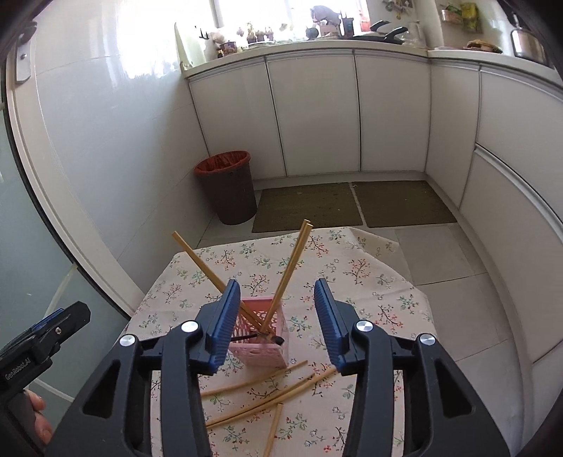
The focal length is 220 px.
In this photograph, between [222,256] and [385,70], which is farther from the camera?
[385,70]

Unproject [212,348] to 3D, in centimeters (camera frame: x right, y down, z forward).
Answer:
(-2.5, 4.4, 7.2)

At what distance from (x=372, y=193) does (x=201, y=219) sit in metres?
0.885

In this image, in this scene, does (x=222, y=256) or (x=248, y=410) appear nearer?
(x=248, y=410)

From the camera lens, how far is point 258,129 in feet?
3.250

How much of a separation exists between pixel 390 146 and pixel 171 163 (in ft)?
3.443

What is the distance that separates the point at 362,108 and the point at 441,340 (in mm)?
1003

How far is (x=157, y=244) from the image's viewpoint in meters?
0.695

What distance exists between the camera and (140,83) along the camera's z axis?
20.79 inches

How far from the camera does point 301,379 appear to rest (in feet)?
0.884

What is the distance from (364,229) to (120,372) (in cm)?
93.0

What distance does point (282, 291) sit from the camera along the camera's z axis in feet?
0.870

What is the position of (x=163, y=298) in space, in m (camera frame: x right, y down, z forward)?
(-0.262, 0.151, 0.433)

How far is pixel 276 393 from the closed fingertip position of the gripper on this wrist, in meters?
0.237

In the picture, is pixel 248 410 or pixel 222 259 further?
pixel 222 259

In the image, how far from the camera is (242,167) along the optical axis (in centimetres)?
89.4

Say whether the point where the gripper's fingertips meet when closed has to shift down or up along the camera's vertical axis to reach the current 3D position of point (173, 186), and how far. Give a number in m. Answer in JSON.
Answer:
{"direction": "up", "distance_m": 0.225}

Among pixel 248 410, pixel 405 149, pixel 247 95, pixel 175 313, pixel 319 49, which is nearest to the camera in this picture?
pixel 248 410

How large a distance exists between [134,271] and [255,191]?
840 mm

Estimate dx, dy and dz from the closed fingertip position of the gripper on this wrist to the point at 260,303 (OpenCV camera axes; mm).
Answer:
(-25, 62, 158)

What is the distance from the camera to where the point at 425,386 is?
0.043 m

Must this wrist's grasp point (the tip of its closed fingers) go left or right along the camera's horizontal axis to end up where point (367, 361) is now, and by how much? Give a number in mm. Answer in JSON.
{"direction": "right", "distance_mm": 29}

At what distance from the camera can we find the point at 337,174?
1133 millimetres

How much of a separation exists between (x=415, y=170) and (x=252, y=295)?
1.144 metres

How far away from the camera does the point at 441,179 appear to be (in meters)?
0.840

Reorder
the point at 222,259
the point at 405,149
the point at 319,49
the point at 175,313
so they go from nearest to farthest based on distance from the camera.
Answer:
the point at 175,313, the point at 222,259, the point at 319,49, the point at 405,149

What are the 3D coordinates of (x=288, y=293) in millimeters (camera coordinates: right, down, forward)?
(20, 114, 397)
